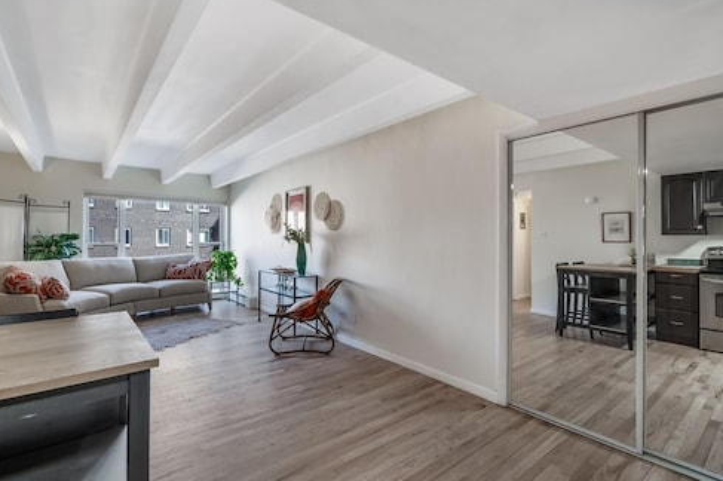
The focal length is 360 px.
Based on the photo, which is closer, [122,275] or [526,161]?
[526,161]

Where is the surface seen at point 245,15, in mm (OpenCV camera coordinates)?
(-703, -1352, 2053)

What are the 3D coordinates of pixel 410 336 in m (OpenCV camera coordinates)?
(0.47, 0.95, 3.65)

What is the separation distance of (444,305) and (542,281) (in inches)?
33.3

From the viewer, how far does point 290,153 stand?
5.08 m

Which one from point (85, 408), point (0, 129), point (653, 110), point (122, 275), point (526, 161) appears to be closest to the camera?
point (85, 408)

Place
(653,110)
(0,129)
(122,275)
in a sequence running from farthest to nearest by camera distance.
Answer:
(122,275), (0,129), (653,110)

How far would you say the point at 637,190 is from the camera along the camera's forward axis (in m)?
2.39

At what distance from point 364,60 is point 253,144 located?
10.7 ft

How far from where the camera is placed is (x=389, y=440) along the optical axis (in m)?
2.37

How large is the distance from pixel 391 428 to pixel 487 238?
5.34ft

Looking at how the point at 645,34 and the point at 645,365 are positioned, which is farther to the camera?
the point at 645,365

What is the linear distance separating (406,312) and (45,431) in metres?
2.94

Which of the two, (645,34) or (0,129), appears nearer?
(645,34)

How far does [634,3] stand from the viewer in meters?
1.34

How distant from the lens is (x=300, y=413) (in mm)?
2658

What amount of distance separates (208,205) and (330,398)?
5965mm

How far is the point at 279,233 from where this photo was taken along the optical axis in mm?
5795

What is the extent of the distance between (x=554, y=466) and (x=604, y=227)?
164 cm

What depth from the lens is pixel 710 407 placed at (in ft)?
8.51

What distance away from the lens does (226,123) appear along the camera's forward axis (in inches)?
154

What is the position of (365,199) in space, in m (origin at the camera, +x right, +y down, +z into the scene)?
(0.03, -0.49, 4.18)

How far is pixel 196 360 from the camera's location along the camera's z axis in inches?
147
